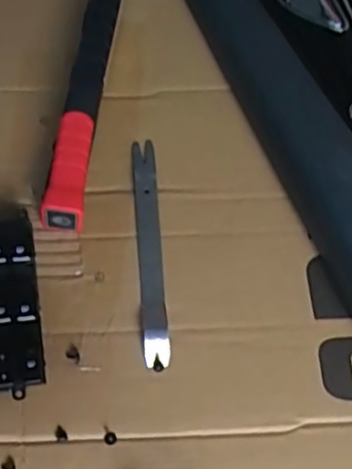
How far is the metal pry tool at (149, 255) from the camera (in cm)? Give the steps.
Edge pixels: (139, 144), (159, 371)
Actual size parallel to the image plane ≈ 22.7 cm
Apparent size = √((159 − 139)² + (371 − 144)²) = 228 px
Focal length ≈ 660 px
Distance = focal length × actual size ÷ apparent size = 660 × 22.7 ÷ 228 = 65.7 cm
